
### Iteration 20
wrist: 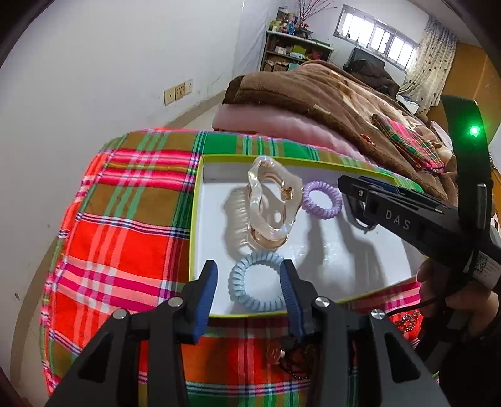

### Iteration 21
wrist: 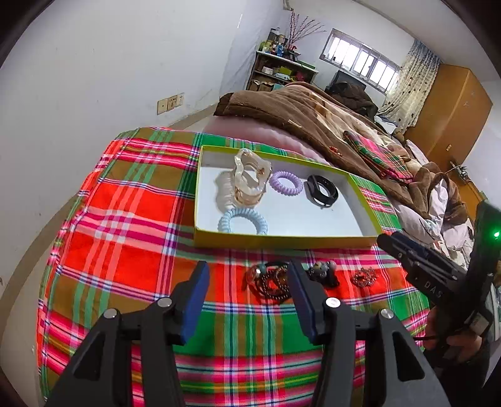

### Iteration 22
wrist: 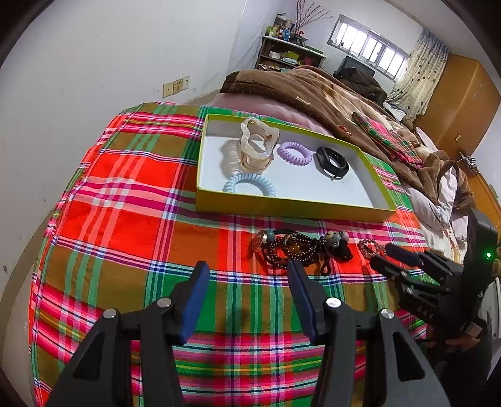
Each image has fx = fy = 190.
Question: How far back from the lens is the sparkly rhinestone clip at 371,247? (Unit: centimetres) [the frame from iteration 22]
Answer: 21.4 centimeters or so.

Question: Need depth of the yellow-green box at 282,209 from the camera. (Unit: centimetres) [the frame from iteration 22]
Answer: Looks like 19.0 centimeters.

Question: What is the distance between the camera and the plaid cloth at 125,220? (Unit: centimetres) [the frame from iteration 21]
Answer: I'd estimate 18.5 centimeters.

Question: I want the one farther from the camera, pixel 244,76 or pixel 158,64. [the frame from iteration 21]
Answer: Pixel 244,76 is deeper.

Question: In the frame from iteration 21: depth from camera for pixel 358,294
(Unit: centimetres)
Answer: Looks like 20.8 centimeters.

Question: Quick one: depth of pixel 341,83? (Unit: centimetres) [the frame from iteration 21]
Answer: Roughly 170.9 centimeters.

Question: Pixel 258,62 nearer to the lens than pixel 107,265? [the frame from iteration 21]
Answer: no

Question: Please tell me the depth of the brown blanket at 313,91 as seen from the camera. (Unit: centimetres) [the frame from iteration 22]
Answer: Approximately 54.8 centimeters.

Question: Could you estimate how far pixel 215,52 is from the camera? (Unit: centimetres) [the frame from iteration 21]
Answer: The camera is 104.3 centimeters from pixel 215,52.

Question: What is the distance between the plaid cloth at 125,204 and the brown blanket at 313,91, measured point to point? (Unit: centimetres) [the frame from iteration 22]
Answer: Estimated: 67.5 centimeters.

